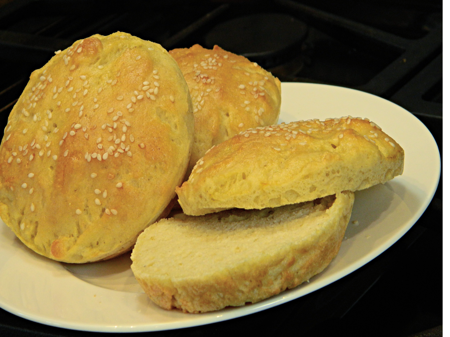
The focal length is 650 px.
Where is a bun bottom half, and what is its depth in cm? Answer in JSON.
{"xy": [239, 254], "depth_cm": 27.6}
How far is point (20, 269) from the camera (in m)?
0.309
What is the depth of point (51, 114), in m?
0.326
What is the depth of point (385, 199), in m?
0.319
